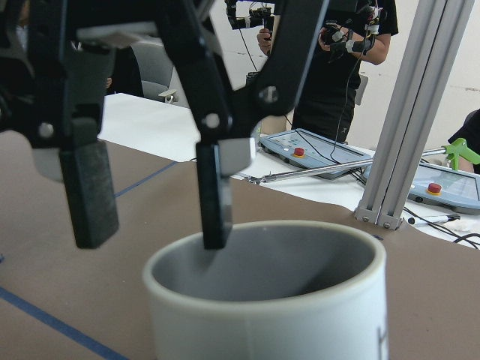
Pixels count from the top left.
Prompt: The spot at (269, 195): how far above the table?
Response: 0.0 centimetres.

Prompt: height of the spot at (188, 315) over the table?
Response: 21.5 centimetres.

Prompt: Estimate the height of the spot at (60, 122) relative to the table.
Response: 25.1 centimetres.

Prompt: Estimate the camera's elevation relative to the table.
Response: 29.3 centimetres.

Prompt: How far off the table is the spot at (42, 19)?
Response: 28.5 centimetres.

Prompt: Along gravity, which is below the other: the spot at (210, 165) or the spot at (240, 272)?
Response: The spot at (240, 272).

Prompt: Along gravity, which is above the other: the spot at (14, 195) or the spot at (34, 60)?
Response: The spot at (34, 60).

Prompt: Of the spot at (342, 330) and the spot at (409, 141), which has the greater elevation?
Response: The spot at (342, 330).

